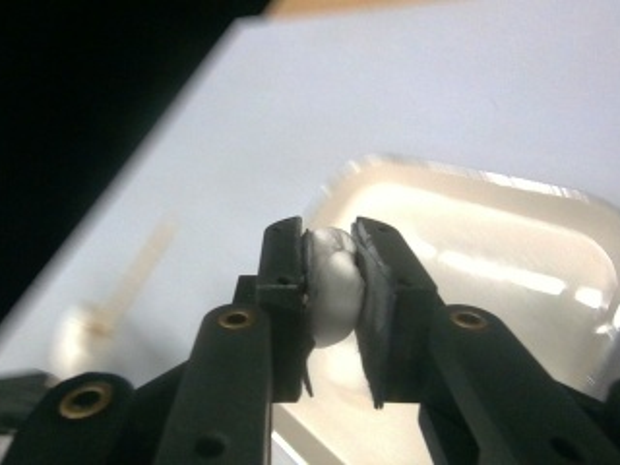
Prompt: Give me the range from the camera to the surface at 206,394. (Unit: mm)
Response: 54 mm from the camera.

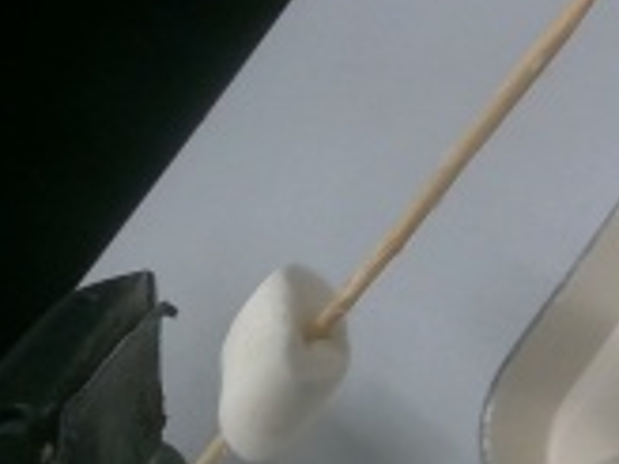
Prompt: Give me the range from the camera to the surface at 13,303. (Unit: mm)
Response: 1007 mm from the camera.

